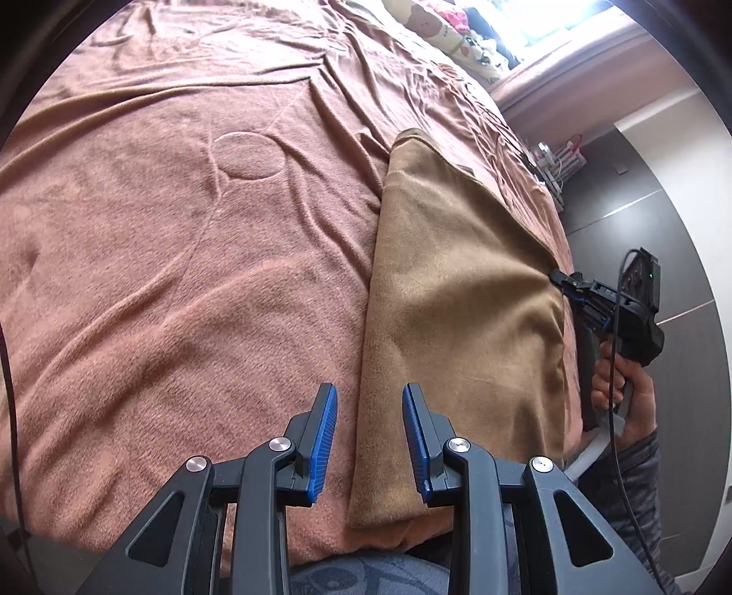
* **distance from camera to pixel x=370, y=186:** 21.9 cm
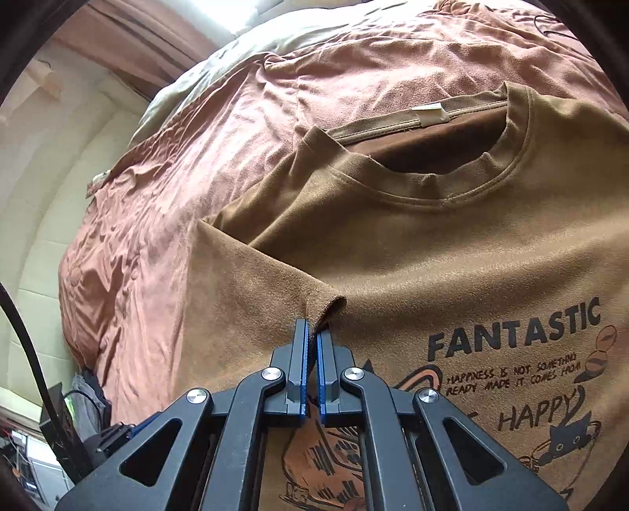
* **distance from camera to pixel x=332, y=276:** 14.7 cm
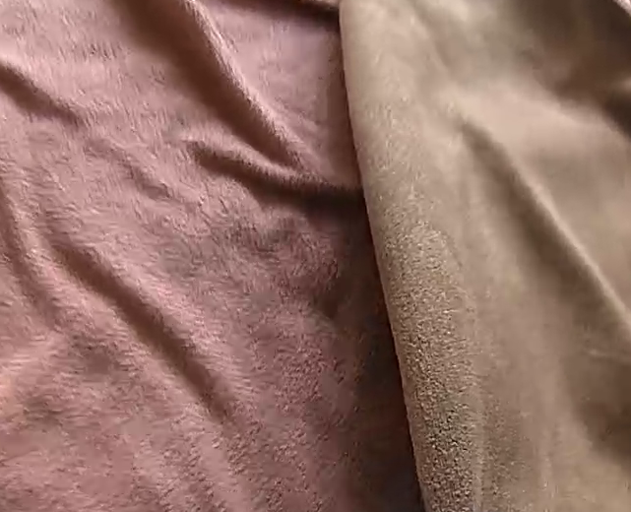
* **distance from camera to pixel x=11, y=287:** 14.7 cm
